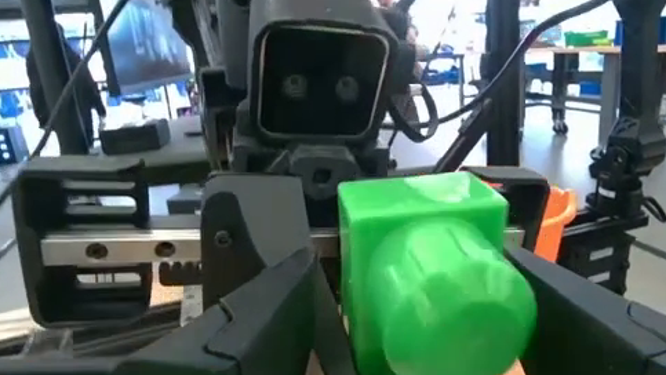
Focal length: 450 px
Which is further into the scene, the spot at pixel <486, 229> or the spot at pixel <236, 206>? spot at pixel <236, 206>
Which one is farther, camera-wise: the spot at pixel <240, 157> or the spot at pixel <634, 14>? spot at pixel <634, 14>
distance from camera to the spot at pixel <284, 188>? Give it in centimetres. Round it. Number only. 14
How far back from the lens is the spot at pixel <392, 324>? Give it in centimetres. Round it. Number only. 7
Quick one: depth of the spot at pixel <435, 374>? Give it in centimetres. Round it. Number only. 7
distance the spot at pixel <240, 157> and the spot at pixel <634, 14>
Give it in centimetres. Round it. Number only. 68
